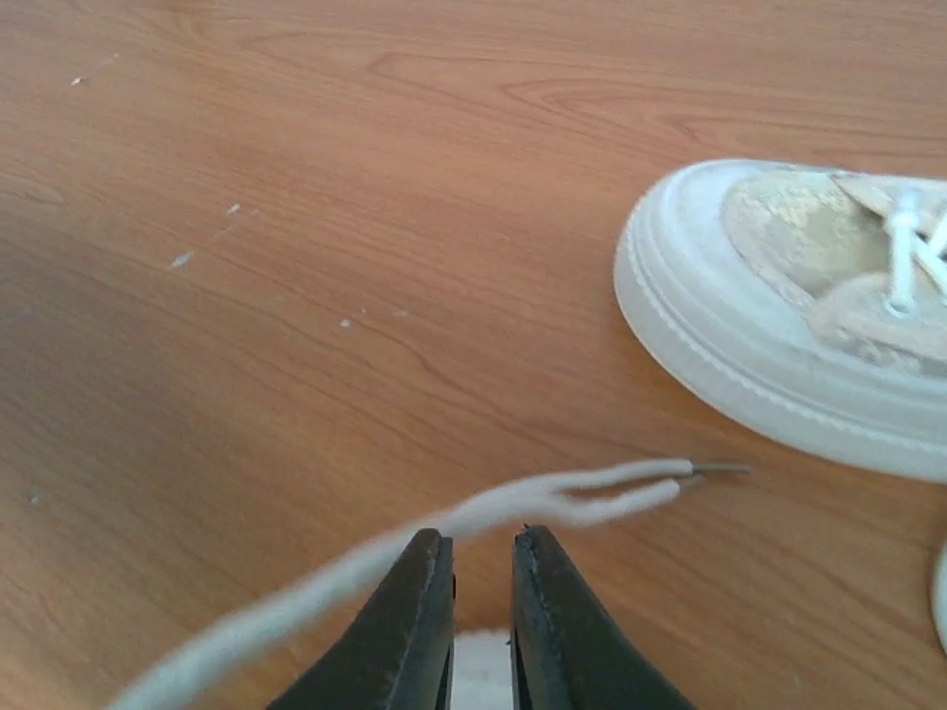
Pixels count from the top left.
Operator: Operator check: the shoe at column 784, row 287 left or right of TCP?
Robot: Right
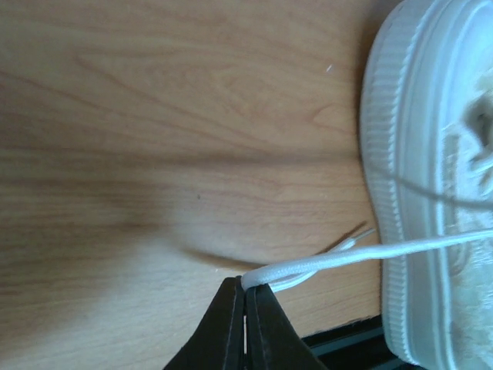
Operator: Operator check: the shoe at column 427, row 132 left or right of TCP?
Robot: Right
